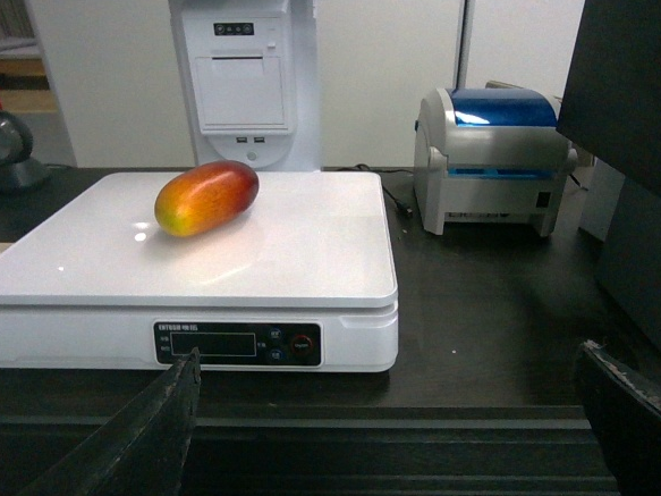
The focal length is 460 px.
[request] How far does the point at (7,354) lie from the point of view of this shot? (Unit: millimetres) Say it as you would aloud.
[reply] three hundred eighty-eight millimetres
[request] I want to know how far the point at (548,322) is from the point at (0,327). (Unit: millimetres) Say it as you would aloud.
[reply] four hundred ninety-five millimetres
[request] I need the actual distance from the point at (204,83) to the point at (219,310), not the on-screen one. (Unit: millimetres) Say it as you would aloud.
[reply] three hundred fifty-four millimetres
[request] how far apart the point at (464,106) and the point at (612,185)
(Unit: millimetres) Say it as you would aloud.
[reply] two hundred ten millimetres
